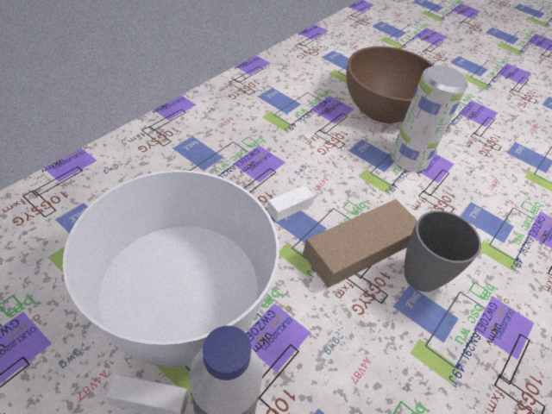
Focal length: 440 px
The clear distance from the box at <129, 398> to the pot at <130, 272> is 1.6 cm.
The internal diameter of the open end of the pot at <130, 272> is 18.0 cm.
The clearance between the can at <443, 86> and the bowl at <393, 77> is 1.7 cm.
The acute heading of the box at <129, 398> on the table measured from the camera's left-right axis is 9 deg.
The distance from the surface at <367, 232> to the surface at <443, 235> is 7.9 cm.
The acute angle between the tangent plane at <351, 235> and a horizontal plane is 0 deg.
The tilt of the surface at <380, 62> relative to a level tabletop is 73 deg.
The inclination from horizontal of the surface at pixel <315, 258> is 89 deg.
